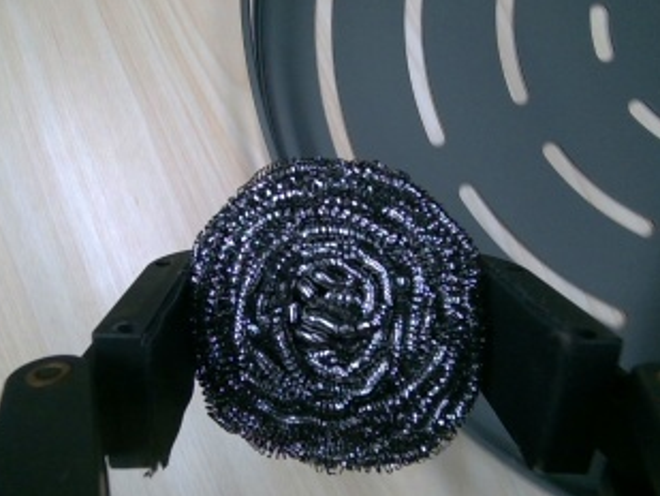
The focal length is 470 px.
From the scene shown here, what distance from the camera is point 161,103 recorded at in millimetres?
207

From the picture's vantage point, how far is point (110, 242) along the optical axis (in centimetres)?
20.3

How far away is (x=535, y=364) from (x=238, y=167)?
159 mm

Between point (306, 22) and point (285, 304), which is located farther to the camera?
point (306, 22)

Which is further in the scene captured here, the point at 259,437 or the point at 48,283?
the point at 48,283

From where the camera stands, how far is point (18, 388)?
0.194 ft

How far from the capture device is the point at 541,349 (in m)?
0.074

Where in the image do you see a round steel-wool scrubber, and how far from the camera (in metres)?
(336,313), 0.082 metres

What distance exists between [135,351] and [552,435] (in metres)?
0.063

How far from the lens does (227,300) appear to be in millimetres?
83

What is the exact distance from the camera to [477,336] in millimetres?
89

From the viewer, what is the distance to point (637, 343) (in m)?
0.206

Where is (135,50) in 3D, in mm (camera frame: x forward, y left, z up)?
(208, 91, 92)

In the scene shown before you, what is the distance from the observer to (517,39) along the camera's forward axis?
212 millimetres

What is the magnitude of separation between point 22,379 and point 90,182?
0.539ft

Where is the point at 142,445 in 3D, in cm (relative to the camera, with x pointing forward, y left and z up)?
(6.8, 2.9, -3.0)

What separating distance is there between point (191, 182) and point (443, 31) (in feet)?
0.430

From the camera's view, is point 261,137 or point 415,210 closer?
point 415,210
